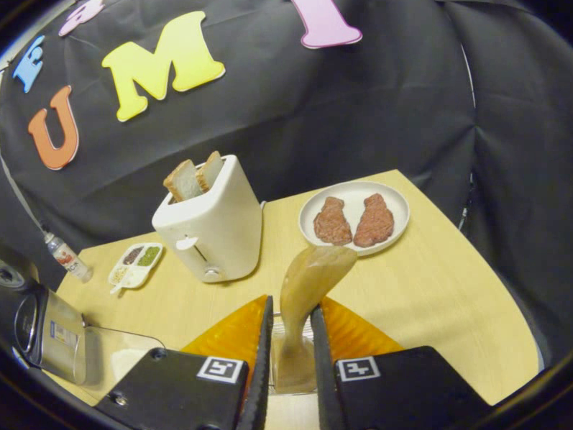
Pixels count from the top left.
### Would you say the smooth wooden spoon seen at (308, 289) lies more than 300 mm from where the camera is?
Nope.

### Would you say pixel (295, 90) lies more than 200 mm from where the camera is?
Yep.

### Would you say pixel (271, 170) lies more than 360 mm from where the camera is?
Yep.

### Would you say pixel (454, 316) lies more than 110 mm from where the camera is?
Yep.

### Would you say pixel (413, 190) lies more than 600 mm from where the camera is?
Nope.

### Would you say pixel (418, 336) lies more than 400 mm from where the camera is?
Nope.

